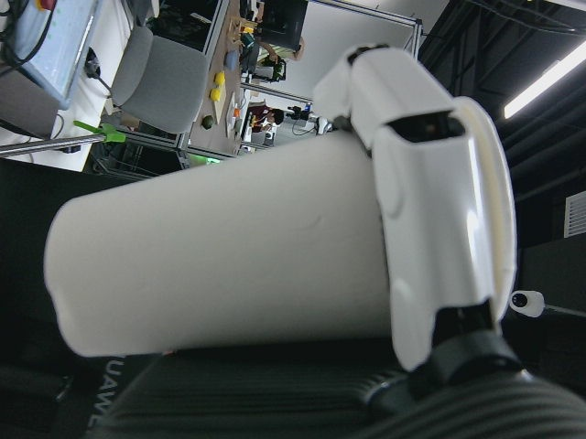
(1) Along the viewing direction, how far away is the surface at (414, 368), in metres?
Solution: around 0.087 metres
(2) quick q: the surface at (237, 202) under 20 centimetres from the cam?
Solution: yes
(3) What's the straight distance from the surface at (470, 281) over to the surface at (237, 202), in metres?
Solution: around 0.059 metres
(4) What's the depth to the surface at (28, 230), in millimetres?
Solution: around 570 millimetres
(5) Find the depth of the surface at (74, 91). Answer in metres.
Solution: around 0.926 metres
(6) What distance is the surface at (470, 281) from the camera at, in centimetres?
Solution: around 8.1 centimetres
